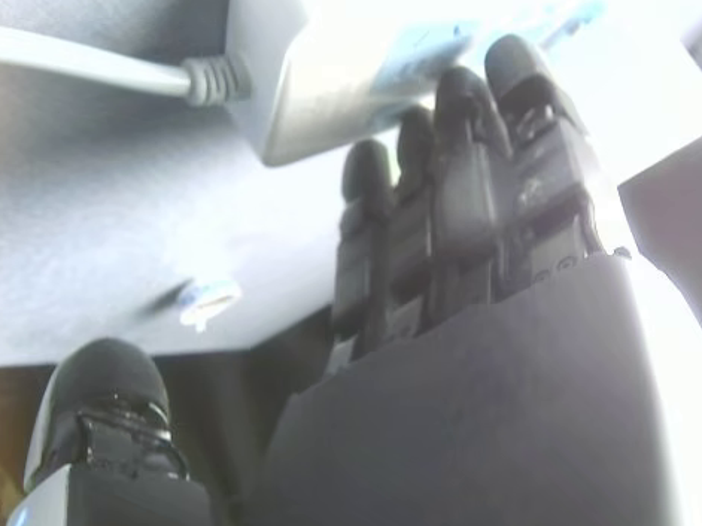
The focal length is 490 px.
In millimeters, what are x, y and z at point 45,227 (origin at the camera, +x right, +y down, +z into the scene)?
(-112, -13, 187)

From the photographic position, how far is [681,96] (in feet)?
0.556

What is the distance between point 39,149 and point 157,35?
52mm

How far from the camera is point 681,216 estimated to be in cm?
66.4

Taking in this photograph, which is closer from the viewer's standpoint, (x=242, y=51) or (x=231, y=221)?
(x=242, y=51)

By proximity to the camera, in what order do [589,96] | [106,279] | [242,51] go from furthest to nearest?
[106,279] > [589,96] > [242,51]

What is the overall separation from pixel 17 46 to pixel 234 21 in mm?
51

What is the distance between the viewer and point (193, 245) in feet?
0.916

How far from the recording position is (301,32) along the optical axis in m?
0.107

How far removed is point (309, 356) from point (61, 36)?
70.0 centimetres

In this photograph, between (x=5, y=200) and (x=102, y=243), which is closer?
(x=5, y=200)

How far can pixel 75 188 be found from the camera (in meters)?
0.175

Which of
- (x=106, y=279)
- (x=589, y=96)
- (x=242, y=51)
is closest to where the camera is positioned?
(x=242, y=51)

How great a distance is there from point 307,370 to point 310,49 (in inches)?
27.78

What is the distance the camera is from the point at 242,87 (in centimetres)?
13.2

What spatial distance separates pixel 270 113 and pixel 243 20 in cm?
2.3

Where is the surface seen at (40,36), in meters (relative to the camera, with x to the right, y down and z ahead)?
(-0.063, -0.046, 0.101)

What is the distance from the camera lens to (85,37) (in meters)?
0.119

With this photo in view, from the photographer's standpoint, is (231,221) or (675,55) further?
(231,221)

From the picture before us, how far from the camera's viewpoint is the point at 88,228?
0.669 feet

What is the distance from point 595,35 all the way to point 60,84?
17.9 centimetres

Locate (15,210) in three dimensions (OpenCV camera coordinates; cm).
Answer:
(-11.1, -1.7, 16.9)

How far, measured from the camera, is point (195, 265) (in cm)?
31.3
